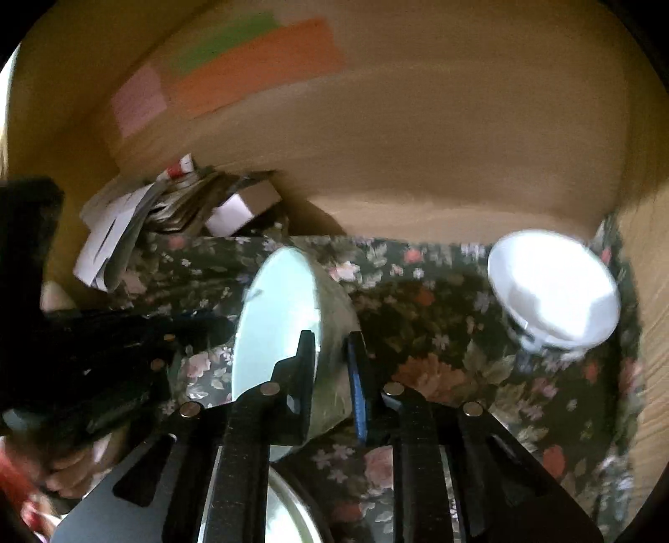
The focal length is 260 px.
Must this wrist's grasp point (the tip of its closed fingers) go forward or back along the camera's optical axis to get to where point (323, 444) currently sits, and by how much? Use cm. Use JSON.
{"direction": "forward", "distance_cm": 3.4}

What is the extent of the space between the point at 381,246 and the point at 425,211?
0.07 metres

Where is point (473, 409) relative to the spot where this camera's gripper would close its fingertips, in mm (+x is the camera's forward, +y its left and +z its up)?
(-64, -46, -7)

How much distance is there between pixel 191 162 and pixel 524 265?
440 mm

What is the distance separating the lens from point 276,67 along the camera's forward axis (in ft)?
0.63

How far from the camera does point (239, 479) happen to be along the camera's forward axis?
0.144 feet

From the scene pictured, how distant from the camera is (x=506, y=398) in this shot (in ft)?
0.48

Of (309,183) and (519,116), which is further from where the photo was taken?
(309,183)

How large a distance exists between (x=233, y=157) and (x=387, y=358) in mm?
298

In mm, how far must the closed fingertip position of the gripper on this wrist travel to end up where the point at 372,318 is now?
113

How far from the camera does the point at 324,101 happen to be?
0.699ft

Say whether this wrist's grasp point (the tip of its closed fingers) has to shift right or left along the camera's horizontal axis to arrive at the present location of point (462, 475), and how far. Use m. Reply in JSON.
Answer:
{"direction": "right", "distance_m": 0.036}

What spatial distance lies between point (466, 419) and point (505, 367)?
0.14m

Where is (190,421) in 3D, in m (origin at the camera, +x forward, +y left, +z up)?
(0.062, 0.042, -0.045)

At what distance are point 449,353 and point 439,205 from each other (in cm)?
16.0

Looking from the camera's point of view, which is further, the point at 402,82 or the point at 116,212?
the point at 116,212

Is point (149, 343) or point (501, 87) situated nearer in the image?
point (149, 343)

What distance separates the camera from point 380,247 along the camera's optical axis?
298 millimetres

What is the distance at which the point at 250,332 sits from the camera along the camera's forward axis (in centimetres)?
19.7

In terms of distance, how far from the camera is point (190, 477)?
0.149ft

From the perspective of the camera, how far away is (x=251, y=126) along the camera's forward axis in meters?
0.26

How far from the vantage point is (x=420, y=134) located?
0.21 m

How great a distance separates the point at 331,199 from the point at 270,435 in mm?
278

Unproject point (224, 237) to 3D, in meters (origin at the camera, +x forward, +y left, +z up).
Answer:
(0.266, 0.113, 0.043)

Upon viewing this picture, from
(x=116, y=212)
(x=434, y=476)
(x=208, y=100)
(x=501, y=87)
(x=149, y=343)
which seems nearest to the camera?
(x=434, y=476)

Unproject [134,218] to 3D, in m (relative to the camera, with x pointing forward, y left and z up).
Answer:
(0.239, 0.229, 0.069)

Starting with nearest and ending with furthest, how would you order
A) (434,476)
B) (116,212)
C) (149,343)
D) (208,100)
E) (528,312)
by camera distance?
(434,476) → (149,343) → (528,312) → (208,100) → (116,212)
